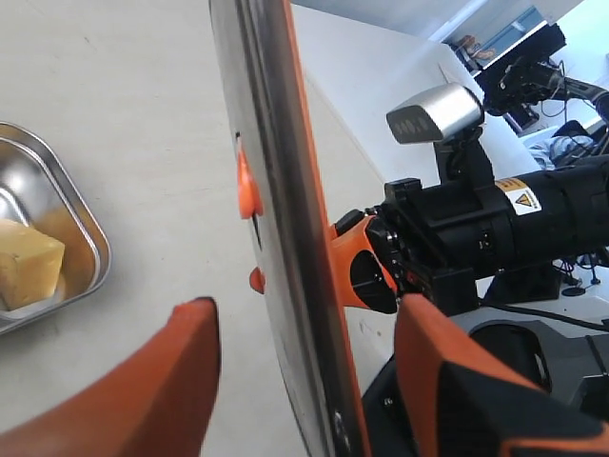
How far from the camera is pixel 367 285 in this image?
28.1 cm

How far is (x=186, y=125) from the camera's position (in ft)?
1.998

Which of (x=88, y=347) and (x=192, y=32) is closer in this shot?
(x=88, y=347)

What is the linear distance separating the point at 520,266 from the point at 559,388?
190 mm

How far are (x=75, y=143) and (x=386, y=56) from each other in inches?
37.09

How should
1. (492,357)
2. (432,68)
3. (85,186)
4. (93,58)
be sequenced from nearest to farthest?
(492,357) → (85,186) → (93,58) → (432,68)

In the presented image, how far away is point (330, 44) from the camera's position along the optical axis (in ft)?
3.330

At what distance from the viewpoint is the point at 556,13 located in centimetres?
234.0

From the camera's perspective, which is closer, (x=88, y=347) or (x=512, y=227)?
(x=512, y=227)

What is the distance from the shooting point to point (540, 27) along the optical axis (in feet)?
8.541

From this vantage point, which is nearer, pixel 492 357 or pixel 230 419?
pixel 492 357

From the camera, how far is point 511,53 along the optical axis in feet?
8.774

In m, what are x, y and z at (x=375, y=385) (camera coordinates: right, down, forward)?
(0.078, 0.192, 0.507)

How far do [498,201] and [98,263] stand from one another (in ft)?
0.915

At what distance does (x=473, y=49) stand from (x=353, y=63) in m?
1.653

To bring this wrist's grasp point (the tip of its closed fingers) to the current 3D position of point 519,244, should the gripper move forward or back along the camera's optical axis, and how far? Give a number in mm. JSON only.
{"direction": "forward", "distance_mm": 151}

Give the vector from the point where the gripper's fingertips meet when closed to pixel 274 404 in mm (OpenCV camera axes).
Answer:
(-29, 156, 329)

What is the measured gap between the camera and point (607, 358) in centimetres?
40.8

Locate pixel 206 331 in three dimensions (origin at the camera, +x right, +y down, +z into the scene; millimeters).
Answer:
(-21, 27, 103)

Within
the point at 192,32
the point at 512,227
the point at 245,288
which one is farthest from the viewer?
the point at 192,32

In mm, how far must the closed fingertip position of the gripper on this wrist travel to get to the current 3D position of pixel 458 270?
136

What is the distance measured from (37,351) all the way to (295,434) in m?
0.238

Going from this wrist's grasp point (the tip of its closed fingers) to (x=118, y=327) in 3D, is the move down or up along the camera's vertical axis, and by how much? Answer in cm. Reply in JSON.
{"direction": "down", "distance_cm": 6.8}

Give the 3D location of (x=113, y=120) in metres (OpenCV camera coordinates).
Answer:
(-0.211, -0.096, 0.526)

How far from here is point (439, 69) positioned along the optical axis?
59.64 inches

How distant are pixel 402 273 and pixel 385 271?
0.034ft

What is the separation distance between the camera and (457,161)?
27.4 cm
